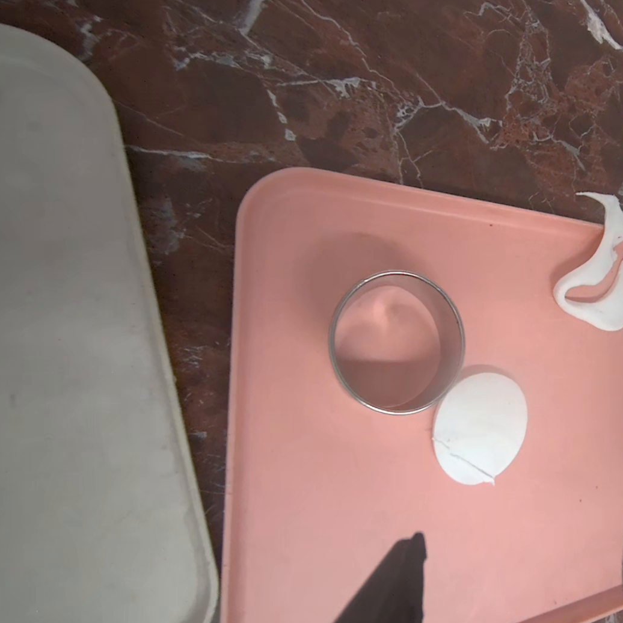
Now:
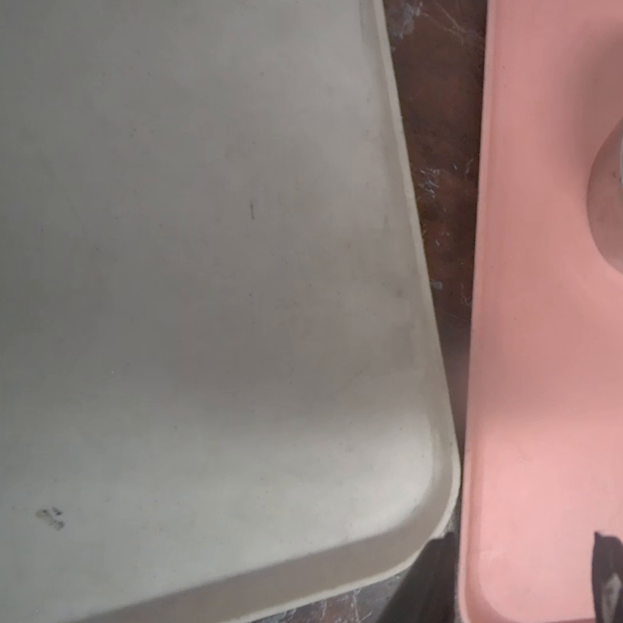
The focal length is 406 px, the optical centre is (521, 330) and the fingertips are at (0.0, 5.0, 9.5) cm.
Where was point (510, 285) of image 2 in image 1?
[266, 427]
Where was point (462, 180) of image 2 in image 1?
[223, 351]
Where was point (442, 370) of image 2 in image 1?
[200, 505]
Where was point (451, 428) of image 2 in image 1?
[209, 550]
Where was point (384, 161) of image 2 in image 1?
[148, 347]
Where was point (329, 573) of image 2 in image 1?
out of view
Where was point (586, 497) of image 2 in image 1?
[341, 579]
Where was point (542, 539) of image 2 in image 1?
out of view
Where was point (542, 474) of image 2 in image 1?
[300, 570]
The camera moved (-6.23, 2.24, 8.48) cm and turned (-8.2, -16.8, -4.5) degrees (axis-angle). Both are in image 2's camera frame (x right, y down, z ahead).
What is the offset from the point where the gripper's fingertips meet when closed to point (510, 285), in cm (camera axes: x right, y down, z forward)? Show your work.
Same point in image 1: (266, 427)
Lens distortion: small
Corrected for the turn = (266, 427) rotated by (8.2, 16.8, 4.5) degrees = (409, 346)
Shift in x = 409 - 510 = -101 px
Pixels from centre = 409 - 521 = -112 px
Depth = (focal length * move right - pixels from centre * move ahead) / shift = (406 * (-6.23) - (-112) * 8.48) / (-101) = (-2529.38 - (-949.76)) / (-101) = -1579.62 / (-101) = 15.6 cm
Right of the camera = (x - centre x) * depth / focal length = (510 - 521) * 15.6 / 406 = -0.4 cm
Down from the camera = (y - centre y) * depth / focal length = (285 - 330) * 15.6 / 406 = -1.7 cm
From the fingertips = (right, down, depth) - fingertips = (-0.4, -1.7, 15.6) - (0.0, 5.0, 9.5) = (-0.4, -6.7, 6.1) cm
Between the fingers? no
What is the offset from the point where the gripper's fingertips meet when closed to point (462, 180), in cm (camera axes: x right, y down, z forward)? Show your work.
Same point in image 1: (223, 351)
Lens distortion: small, but non-square pixels can throw off triangulation
Depth by eye: about 15.3 cm
Right of the camera: about -2.2 cm
Down from the camera: about -5.3 cm
From the fingertips = (right, down, depth) - fingertips = (-2.2, -5.3, 15.3) - (0.0, 5.0, 9.5) = (-2.2, -10.3, 5.8) cm
Between the fingers? no
